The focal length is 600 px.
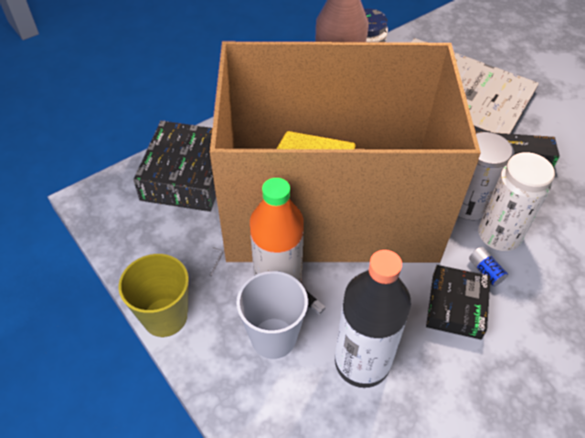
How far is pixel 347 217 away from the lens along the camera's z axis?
0.75 m

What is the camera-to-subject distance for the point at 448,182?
27.59 inches

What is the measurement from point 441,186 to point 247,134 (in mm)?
330

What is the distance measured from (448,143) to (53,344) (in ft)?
3.91

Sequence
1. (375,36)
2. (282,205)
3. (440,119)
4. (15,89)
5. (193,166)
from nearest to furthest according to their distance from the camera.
1. (282,205)
2. (440,119)
3. (193,166)
4. (375,36)
5. (15,89)

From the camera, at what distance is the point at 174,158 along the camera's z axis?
0.89 meters

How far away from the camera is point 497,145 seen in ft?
2.65

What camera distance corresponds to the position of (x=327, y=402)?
712 mm

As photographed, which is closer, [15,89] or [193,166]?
[193,166]

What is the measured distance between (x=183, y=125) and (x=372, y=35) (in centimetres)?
34.2

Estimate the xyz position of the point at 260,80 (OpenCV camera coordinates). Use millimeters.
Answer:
(-44, -192, 827)

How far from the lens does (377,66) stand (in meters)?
0.81

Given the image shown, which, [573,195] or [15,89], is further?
[15,89]

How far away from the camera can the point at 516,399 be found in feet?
2.35

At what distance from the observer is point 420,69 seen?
0.81 metres

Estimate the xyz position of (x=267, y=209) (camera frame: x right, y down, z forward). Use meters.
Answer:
(-0.028, -0.011, 0.670)

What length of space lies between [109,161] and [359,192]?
55.02 inches
